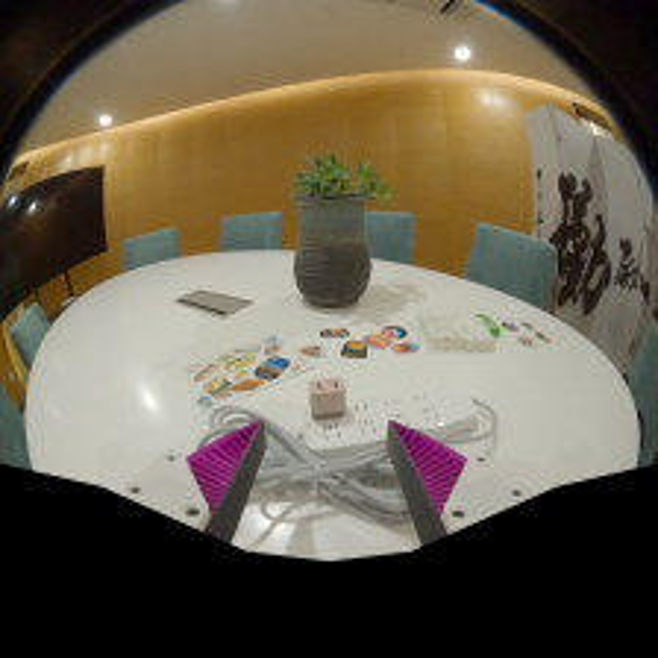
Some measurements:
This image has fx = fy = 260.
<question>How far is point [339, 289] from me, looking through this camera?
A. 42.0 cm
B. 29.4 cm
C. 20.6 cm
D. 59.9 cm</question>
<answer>D</answer>
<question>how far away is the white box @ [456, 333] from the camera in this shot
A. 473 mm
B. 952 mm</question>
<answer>A</answer>
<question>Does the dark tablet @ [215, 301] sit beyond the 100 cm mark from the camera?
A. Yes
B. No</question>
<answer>B</answer>
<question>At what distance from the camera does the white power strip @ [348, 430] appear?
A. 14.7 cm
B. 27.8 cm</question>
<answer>B</answer>
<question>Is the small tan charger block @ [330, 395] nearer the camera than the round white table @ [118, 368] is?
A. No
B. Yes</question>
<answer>B</answer>
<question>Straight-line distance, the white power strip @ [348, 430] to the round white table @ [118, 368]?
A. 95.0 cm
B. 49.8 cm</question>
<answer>B</answer>
